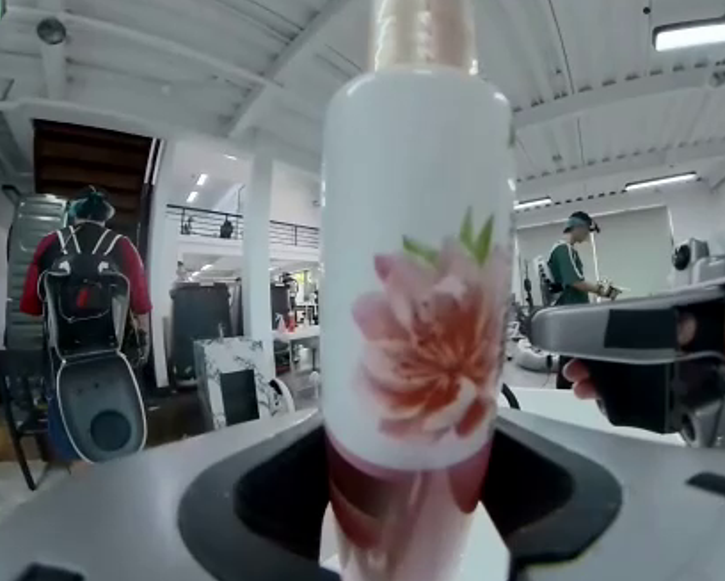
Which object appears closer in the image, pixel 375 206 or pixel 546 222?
pixel 375 206

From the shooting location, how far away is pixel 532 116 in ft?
6.838

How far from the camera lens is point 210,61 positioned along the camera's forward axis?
1.412m

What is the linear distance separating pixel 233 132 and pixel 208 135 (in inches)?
9.91

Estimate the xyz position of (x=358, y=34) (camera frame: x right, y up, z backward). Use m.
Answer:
(-0.096, 1.864, -1.496)

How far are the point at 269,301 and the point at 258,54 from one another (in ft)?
7.344

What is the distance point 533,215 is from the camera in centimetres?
459.7

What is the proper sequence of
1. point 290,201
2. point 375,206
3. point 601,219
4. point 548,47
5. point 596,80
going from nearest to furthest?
point 375,206 → point 548,47 → point 596,80 → point 601,219 → point 290,201

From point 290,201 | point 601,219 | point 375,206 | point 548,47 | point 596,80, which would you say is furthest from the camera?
point 290,201

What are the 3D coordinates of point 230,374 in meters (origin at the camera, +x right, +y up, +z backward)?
(-1.056, -0.662, -2.025)

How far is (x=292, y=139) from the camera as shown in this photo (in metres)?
2.909

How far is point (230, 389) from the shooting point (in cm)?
201.6

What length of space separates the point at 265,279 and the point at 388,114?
2865mm

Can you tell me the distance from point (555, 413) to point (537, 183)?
4.196 m

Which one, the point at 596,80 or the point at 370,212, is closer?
the point at 370,212

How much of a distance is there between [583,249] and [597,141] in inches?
112.39

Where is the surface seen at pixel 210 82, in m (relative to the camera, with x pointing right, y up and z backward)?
(-1.388, 1.773, -1.847)

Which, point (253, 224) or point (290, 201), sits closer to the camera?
point (253, 224)

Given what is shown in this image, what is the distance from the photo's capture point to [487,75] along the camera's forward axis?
1.788 metres

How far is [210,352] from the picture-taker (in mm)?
1936

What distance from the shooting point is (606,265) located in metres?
4.170

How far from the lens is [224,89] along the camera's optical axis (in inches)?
77.54

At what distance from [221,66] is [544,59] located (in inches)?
100.35
